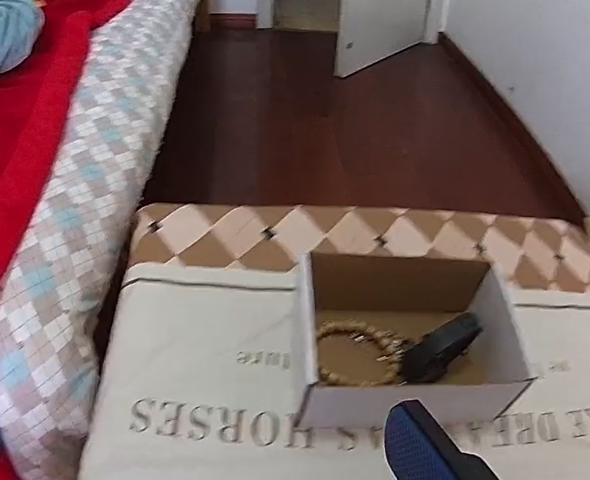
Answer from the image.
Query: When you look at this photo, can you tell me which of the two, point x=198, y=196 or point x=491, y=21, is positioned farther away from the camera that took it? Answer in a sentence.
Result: Of the two, point x=198, y=196 and point x=491, y=21, the farther is point x=491, y=21.
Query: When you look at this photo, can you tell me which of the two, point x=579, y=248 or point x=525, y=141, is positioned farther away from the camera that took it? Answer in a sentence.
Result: Of the two, point x=579, y=248 and point x=525, y=141, the farther is point x=525, y=141.
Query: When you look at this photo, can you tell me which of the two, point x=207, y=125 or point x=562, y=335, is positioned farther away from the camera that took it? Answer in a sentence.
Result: Of the two, point x=207, y=125 and point x=562, y=335, the farther is point x=207, y=125.
